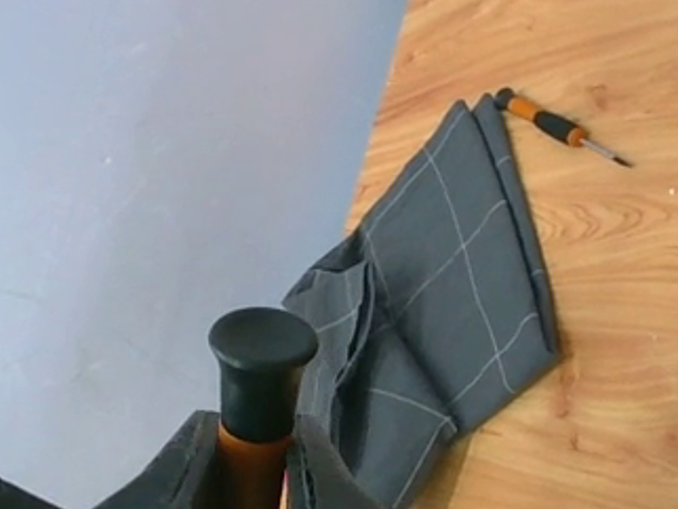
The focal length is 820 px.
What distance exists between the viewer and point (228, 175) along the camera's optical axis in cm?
76.2

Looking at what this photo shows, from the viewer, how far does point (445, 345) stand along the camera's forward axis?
54.6 centimetres

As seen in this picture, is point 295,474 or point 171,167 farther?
point 171,167

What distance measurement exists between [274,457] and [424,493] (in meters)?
0.424

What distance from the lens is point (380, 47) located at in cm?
83.8

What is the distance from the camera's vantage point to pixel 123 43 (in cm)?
72.3

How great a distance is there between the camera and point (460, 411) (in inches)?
20.15

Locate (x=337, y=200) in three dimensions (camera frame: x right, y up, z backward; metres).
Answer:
(-0.002, 0.051, -0.809)

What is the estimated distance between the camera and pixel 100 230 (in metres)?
0.707

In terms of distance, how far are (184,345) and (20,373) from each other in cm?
14.5

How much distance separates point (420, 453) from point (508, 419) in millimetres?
57

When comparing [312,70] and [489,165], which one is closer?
[489,165]

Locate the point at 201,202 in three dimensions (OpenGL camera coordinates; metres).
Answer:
(-0.126, 0.046, -0.749)

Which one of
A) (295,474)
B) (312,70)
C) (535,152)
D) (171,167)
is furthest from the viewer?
(312,70)

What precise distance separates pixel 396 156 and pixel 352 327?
197 millimetres

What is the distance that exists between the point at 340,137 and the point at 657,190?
412 mm

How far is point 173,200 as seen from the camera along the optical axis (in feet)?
2.420

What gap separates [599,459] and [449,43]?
0.399m

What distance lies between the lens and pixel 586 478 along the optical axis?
0.418 metres

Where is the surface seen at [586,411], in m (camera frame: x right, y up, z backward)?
(0.131, -0.083, -0.435)

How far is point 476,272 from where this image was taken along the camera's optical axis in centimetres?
54.1

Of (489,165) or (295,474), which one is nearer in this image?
(295,474)

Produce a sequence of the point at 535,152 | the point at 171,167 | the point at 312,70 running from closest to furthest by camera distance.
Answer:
the point at 535,152, the point at 171,167, the point at 312,70
